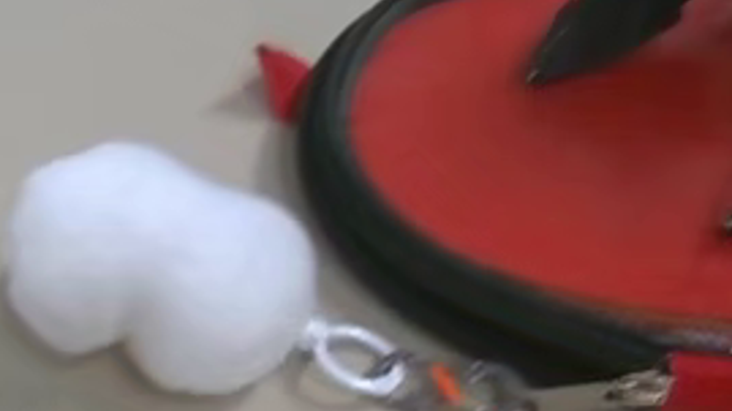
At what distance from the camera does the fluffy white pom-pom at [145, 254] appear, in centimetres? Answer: The fluffy white pom-pom at [145, 254] lies at roughly 21.2 centimetres from the camera.
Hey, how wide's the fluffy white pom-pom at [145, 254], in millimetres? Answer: From the image, the width of the fluffy white pom-pom at [145, 254] is estimated at 40 millimetres.
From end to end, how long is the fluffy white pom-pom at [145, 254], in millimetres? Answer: The longest side of the fluffy white pom-pom at [145, 254] is approximately 64 millimetres.
